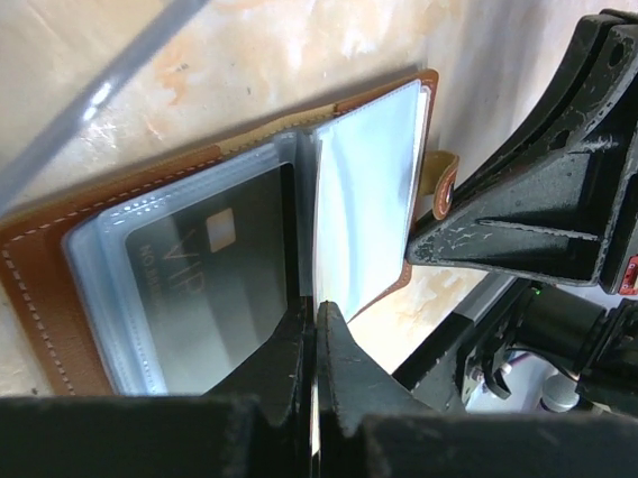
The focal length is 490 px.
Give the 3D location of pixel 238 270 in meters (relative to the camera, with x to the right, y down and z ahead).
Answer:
(-0.024, 0.010, 0.147)

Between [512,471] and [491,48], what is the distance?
9.17 inches

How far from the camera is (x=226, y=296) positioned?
0.481ft

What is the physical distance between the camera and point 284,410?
7.0 centimetres

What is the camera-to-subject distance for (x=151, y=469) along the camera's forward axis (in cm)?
3.0

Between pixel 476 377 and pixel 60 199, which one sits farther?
pixel 476 377

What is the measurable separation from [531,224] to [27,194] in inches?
7.21

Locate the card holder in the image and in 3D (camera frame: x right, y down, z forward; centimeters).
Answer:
[30, 284], at (-6.4, 1.0, 10.5)

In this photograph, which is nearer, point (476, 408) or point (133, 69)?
point (133, 69)

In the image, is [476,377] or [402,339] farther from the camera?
[476,377]

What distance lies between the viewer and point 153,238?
0.121 metres

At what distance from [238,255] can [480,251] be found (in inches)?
4.76

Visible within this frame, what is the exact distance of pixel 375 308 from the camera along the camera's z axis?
239mm

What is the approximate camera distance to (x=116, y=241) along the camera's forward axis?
11.3 centimetres

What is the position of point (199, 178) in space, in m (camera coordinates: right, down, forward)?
(-0.031, -0.015, 0.125)

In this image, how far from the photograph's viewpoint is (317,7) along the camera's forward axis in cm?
14.0

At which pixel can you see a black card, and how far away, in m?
[211,284], 0.140 m

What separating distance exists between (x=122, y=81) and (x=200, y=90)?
21mm

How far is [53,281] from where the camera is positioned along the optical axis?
0.109 meters
